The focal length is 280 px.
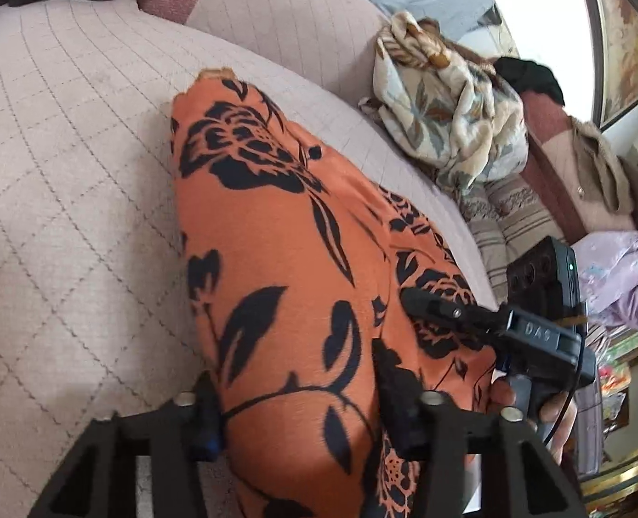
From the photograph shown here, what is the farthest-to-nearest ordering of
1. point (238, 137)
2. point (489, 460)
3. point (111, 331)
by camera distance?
point (238, 137) > point (111, 331) > point (489, 460)

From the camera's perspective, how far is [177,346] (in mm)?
107

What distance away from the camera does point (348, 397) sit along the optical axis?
80 mm

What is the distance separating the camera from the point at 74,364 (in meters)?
0.071

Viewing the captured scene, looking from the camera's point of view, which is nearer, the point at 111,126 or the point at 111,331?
the point at 111,331

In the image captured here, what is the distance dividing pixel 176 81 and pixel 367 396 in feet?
0.868

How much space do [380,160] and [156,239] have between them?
1.199ft

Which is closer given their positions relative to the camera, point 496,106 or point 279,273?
point 279,273

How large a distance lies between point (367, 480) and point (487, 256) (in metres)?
0.655

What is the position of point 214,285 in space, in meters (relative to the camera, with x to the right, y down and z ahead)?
(-0.034, 0.009, 0.088)

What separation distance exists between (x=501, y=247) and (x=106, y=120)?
75.5 cm

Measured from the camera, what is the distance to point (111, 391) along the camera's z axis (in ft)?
0.254

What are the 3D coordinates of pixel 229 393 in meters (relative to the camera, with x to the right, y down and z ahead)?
(-0.028, 0.042, 0.077)

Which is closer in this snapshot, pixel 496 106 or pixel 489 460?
pixel 489 460

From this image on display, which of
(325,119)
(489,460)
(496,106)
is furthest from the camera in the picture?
(496,106)

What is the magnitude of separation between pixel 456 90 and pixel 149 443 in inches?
23.39

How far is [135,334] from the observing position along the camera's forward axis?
9.6cm

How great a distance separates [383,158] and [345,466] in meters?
0.431

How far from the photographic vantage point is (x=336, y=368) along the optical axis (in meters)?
0.083

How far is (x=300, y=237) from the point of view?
9.9 cm

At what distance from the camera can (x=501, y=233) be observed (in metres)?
0.626

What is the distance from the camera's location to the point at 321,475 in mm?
65

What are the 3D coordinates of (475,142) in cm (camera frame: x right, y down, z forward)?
(30.3, -22.7, 45.3)
